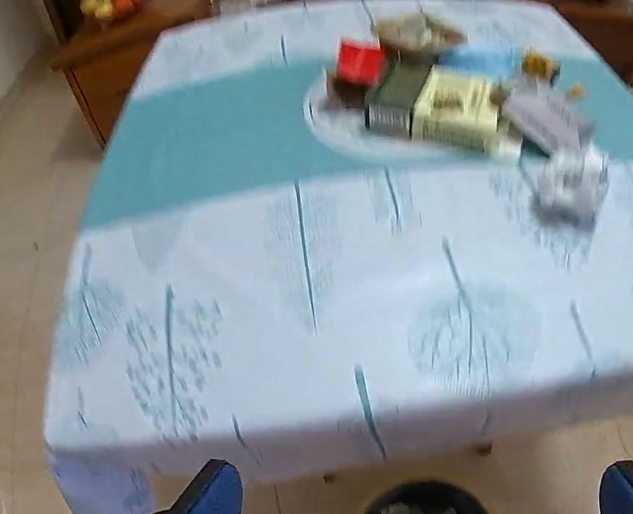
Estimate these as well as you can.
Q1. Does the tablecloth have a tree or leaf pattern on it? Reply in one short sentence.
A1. Yes, the tablecloth is printed with tree and leaf shapes.

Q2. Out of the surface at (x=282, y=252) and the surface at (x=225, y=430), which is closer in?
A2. surface at (x=225, y=430)

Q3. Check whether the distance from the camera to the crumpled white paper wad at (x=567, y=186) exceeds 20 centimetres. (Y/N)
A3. Y.

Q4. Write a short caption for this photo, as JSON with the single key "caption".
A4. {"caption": "A cloth-covered table with a cluster of small items near its far end"}

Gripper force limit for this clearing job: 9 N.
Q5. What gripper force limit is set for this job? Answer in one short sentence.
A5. The gripper force limit is 9 N.

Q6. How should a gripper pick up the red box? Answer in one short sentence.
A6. Grip it gently by opposite sides so that it isn't crushed and its neighbours aren't knocked.

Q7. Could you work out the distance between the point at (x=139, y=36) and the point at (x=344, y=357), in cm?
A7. 131.9

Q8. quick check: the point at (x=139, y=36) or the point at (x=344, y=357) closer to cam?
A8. point at (x=344, y=357)

